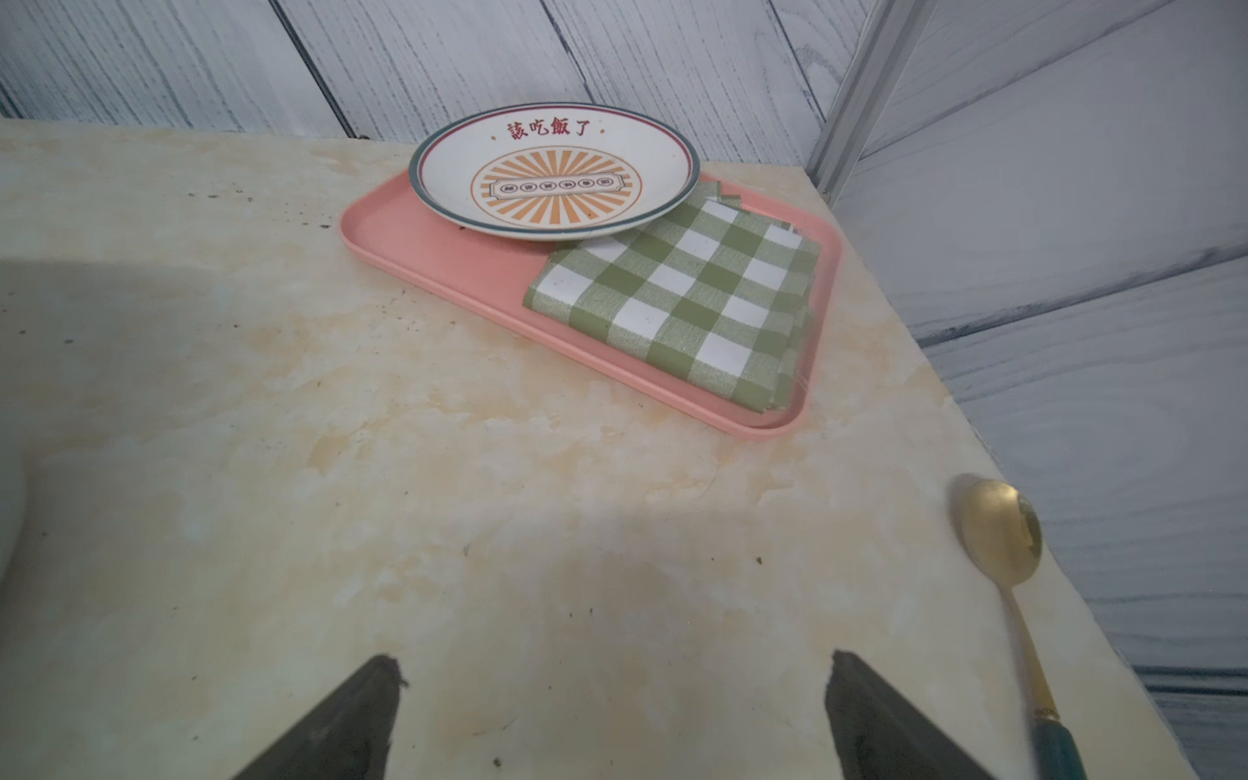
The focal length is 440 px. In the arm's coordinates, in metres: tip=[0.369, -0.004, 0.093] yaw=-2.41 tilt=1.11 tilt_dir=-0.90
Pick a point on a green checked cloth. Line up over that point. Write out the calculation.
Green checked cloth: pixel (680, 297)
Where the gripper would land: (592, 699)
Gap right in the image ~ 0.044 m
Gap up in the image ~ 0.191 m
Image right, in the arm's axes = (cos(yaw), sin(yaw)) = (cos(-2.41), sin(-2.41)) = (-0.744, -0.668)
Image up, in the arm's axes = (-sin(yaw), cos(yaw)) = (0.668, -0.744)
Move = gap right * image right + gap up * image up = 0.044 * (-0.744, -0.668) + 0.191 * (0.668, -0.744) = (0.095, -0.171) m
Goal = tip + move = (0.369, -0.004) + (0.095, -0.171) = (0.464, -0.175) m
Length of the move = sqrt(0.095**2 + (-0.171)**2) = 0.196 m
Lined up to begin with (within 0.02 m)? 0.196 >= 0.02, so no
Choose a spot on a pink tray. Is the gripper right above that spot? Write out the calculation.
Pink tray: pixel (440, 258)
Where the gripper would land: (592, 699)
Gap right in the image ~ -0.106 m
Gap up in the image ~ 0.220 m
Image right, in the arm's axes = (cos(yaw), sin(yaw)) = (cos(-2.41), sin(-2.41)) = (-0.744, -0.668)
Image up, in the arm's axes = (-sin(yaw), cos(yaw)) = (0.668, -0.744)
Move = gap right * image right + gap up * image up = -0.106 * (-0.744, -0.668) + 0.220 * (0.668, -0.744) = (0.226, -0.093) m
Goal = tip + move = (0.369, -0.004) + (0.226, -0.093) = (0.595, -0.097) m
Length of the move = sqrt(0.226**2 + (-0.093)**2) = 0.244 m
Lined up (within 0.02 m)? 0.244 >= 0.02, so no
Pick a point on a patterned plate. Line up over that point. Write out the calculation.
Patterned plate: pixel (554, 170)
Where the gripper would land: (592, 699)
Gap right in the image ~ -0.044 m
Gap up in the image ~ 0.321 m
Image right, in the arm's axes = (cos(yaw), sin(yaw)) = (cos(-2.41), sin(-2.41)) = (-0.744, -0.668)
Image up, in the arm's axes = (-sin(yaw), cos(yaw)) = (0.668, -0.744)
Move = gap right * image right + gap up * image up = -0.044 * (-0.744, -0.668) + 0.321 * (0.668, -0.744) = (0.247, -0.209) m
Goal = tip + move = (0.369, -0.004) + (0.247, -0.209) = (0.616, -0.213) m
Length of the move = sqrt(0.247**2 + (-0.209)**2) = 0.324 m
Lined up to begin with (within 0.02 m)? 0.324 >= 0.02, so no
